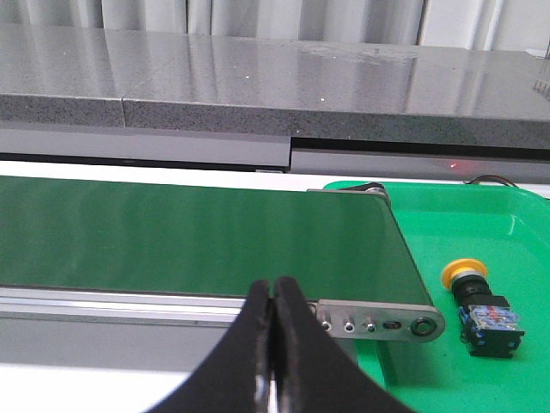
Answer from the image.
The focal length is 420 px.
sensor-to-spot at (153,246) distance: 31.5 centimetres.
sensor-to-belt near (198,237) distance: 32.8 centimetres.
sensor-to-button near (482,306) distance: 32.5 centimetres.
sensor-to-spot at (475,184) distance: 55.9 centimetres.
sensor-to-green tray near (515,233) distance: 47.7 centimetres.
